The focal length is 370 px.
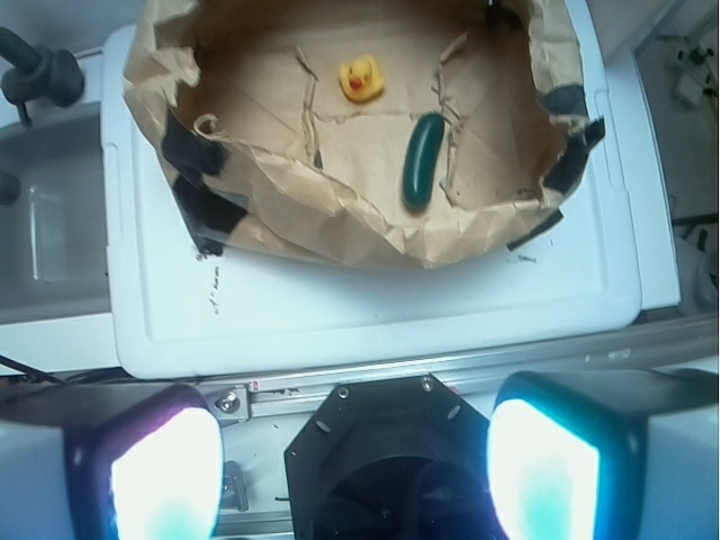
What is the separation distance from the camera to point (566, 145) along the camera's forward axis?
17.2cm

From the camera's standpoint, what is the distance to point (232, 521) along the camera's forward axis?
0.283m

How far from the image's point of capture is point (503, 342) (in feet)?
0.918

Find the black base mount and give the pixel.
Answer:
(389,461)

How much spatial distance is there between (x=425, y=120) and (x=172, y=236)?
0.217 m

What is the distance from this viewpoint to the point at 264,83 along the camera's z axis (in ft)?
0.946

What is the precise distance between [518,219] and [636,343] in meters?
0.185

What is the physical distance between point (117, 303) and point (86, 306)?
3.4cm

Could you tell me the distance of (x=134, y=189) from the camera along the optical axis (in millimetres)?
299

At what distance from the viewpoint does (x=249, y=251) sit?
29.2 centimetres

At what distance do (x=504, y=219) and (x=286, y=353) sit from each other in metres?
0.184

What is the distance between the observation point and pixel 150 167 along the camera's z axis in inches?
11.80

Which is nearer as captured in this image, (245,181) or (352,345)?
(245,181)

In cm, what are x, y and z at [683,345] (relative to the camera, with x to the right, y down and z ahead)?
(27.4, 5.7, 27.2)

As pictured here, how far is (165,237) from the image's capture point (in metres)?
0.296

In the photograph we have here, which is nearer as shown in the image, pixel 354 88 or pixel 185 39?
pixel 185 39

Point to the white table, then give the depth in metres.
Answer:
(338, 316), 0.287 metres

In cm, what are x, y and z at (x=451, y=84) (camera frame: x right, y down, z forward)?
(8.6, -14.9, 28.3)

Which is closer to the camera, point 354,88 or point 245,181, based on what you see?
point 245,181
